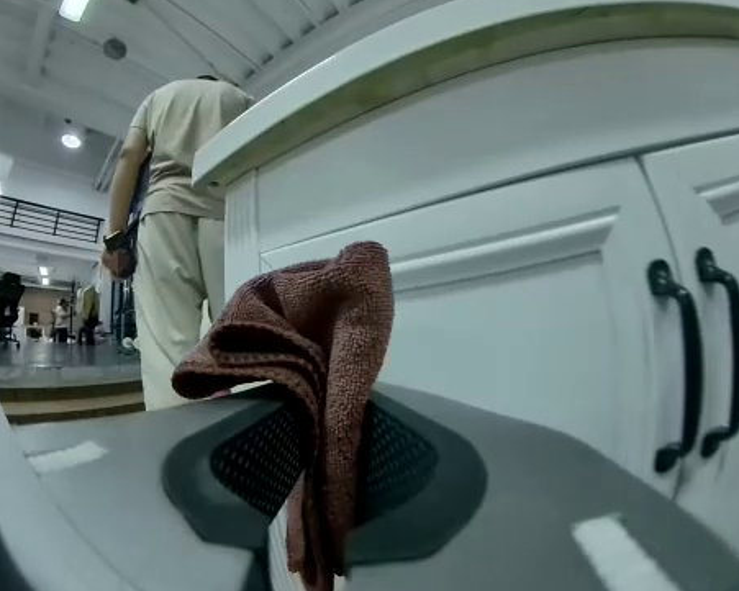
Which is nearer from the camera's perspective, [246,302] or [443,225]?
[246,302]

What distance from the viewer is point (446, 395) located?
15.0cm

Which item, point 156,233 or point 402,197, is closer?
point 402,197

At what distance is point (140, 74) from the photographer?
114.5cm

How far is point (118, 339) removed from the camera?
2498 millimetres

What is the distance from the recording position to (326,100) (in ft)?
0.501

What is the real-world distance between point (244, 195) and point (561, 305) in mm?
271

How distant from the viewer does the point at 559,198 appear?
12.3cm

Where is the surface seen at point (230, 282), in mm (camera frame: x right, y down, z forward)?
(-134, -10, 216)

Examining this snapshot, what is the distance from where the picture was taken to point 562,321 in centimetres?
12.7

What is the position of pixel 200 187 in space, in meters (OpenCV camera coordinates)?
(-0.189, -0.118, 0.222)

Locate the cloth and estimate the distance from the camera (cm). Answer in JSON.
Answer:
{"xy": [305, 356], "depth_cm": 9.1}

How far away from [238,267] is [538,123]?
10.46 inches

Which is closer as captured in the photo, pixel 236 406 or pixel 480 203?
pixel 236 406

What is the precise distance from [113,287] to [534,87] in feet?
20.738

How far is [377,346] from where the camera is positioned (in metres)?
0.086

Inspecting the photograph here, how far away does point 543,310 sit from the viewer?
132 millimetres

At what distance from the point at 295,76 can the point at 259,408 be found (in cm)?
245.2
